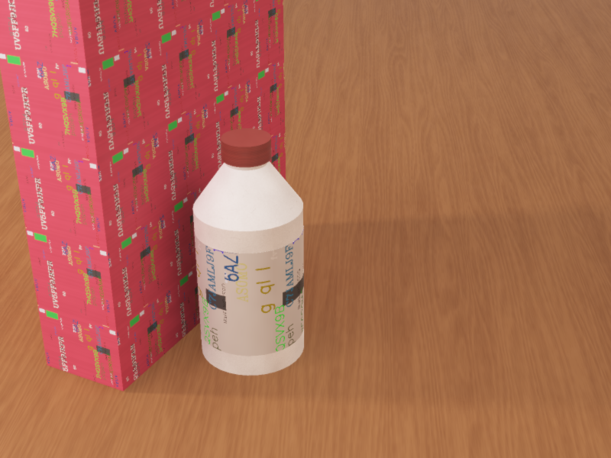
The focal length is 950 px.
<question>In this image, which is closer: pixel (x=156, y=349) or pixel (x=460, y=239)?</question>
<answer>pixel (x=156, y=349)</answer>
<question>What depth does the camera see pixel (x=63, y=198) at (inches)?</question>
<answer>about 21.3 in</answer>
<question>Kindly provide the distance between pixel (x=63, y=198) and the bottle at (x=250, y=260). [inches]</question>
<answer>about 4.5 in</answer>
